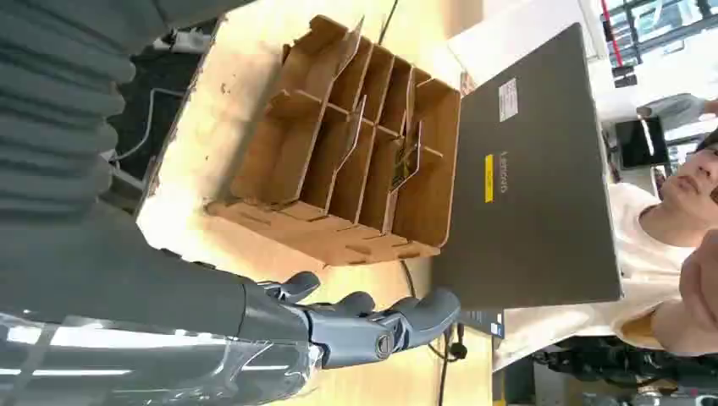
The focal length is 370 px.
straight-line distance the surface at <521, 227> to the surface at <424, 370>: 9.3 inches
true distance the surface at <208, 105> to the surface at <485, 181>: 14.5 inches
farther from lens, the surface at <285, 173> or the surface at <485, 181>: the surface at <485, 181>
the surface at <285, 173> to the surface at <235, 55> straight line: 5.1 inches
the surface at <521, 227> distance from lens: 17.2 inches
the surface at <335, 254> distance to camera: 14.3 inches
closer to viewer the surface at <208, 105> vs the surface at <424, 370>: the surface at <208, 105>
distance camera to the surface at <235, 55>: 13.4 inches
